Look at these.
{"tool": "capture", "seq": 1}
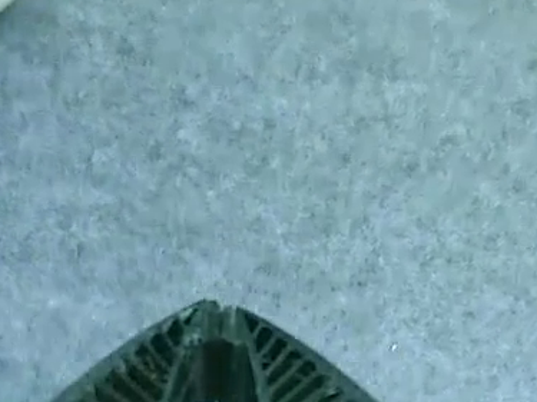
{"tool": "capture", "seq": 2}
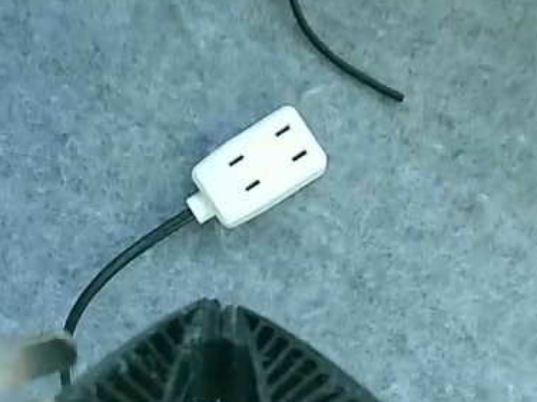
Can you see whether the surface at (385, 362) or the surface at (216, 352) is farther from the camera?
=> The surface at (385, 362)
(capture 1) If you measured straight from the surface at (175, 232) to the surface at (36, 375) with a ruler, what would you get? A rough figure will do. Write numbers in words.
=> Eight centimetres
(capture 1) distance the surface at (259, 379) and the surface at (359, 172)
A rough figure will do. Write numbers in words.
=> Nineteen centimetres
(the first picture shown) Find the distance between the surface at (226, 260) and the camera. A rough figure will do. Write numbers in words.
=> Twenty-seven centimetres
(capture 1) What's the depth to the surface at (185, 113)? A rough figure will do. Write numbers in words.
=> Twenty-seven centimetres
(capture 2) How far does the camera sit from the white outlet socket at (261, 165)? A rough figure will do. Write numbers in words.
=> Twenty-five centimetres
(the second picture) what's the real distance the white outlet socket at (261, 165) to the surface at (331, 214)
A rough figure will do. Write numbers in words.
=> Four centimetres
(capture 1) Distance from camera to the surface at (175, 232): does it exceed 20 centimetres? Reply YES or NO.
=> YES
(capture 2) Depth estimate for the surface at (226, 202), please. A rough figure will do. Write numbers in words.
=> Twenty-five centimetres
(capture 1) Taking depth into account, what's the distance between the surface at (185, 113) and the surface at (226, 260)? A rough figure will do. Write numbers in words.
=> Six centimetres
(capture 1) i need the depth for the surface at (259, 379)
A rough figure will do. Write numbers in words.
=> Eleven centimetres
